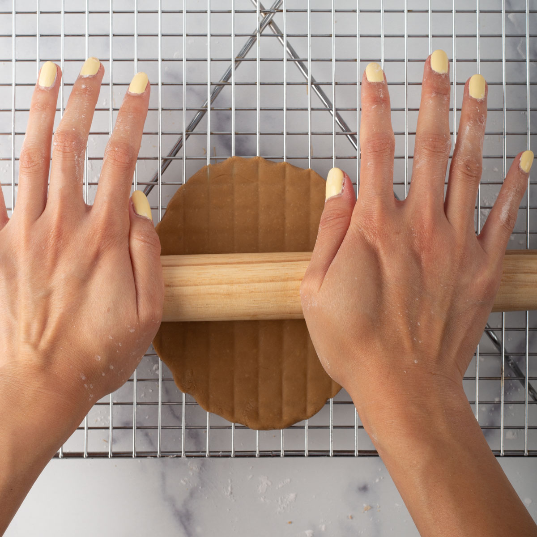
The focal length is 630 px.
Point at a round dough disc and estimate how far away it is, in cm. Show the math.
Position in the image: (246, 348)
Edges: (239, 159), (252, 427)
Span in the image = sqrt((252 - 239)**2 + (427 - 159)**2) = 268 px
Actual span ~ 16.5 cm
Distance = focal length * actual span / span in the image = 630 * 16.5 / 268 = 38.8 cm
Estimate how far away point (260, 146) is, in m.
0.435
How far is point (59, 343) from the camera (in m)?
0.318
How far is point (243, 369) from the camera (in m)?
0.386
